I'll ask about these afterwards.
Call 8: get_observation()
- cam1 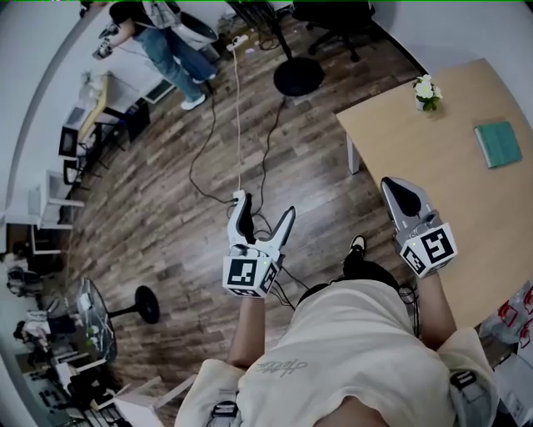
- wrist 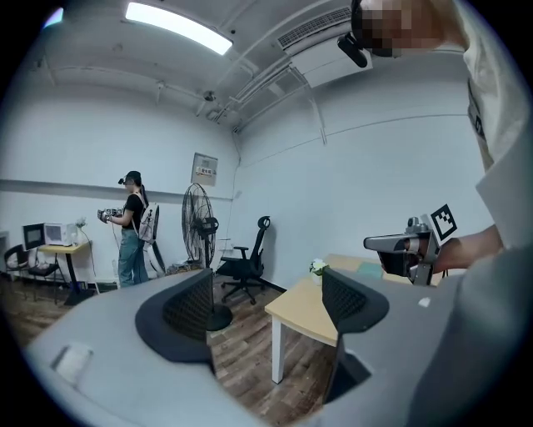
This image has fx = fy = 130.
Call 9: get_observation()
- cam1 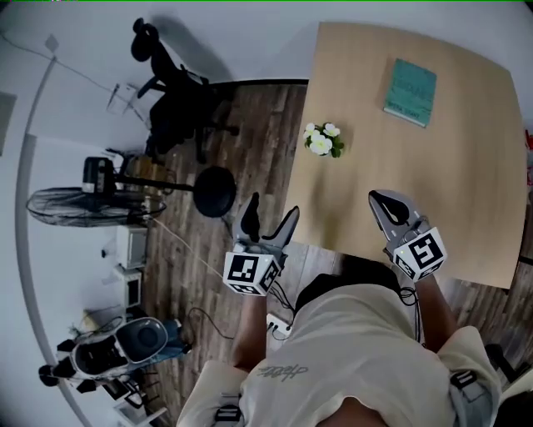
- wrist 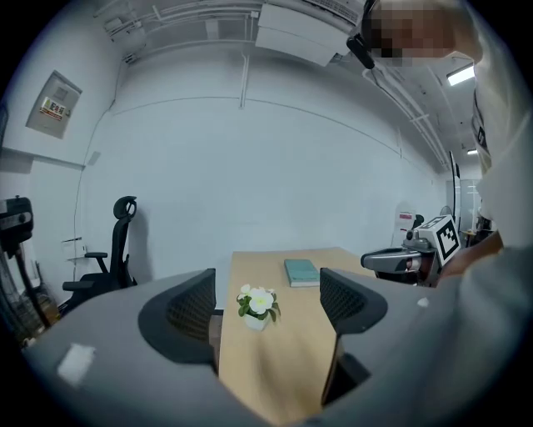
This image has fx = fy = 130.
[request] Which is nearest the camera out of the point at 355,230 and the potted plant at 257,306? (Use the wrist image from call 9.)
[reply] potted plant at 257,306
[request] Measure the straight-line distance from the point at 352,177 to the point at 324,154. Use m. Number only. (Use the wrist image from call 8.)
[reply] 0.42
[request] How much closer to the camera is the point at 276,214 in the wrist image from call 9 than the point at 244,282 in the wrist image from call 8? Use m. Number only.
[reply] 0.59
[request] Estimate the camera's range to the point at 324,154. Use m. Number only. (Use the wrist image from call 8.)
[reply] 1.32
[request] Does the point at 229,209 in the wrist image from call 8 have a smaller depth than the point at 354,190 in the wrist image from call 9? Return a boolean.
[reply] false
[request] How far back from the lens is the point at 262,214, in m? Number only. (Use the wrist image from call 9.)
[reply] 1.01
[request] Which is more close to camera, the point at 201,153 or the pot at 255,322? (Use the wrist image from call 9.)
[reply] pot at 255,322
